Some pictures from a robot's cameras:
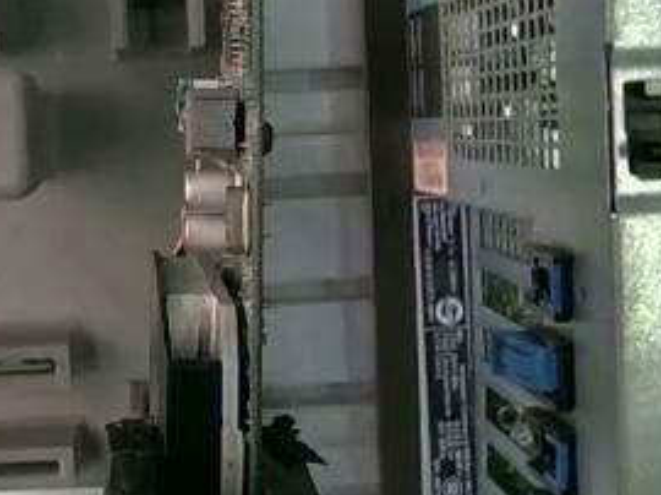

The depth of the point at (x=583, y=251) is 22.3 cm.
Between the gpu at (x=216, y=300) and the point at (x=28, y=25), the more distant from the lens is the point at (x=28, y=25).
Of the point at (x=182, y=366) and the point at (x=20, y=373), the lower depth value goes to the point at (x=182, y=366).
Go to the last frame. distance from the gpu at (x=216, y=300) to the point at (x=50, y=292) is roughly 22.8 cm
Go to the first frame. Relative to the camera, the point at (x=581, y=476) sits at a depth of 23.4 cm.
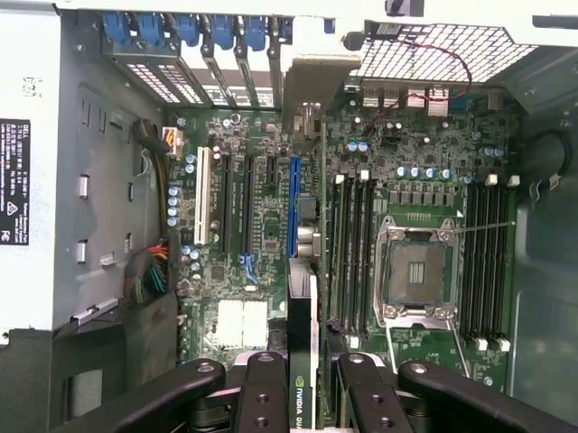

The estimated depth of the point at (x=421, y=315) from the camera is 32.2 cm.
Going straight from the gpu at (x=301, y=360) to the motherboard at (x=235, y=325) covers 20.8 cm.
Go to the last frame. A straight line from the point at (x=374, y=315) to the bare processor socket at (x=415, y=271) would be 5.6 cm long.
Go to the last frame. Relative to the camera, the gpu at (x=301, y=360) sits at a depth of 12.7 cm.
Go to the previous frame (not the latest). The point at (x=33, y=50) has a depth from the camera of 33.8 cm.
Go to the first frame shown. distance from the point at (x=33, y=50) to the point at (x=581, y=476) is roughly 22.9 cm
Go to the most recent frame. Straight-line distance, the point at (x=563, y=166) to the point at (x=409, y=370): 26.4 cm.
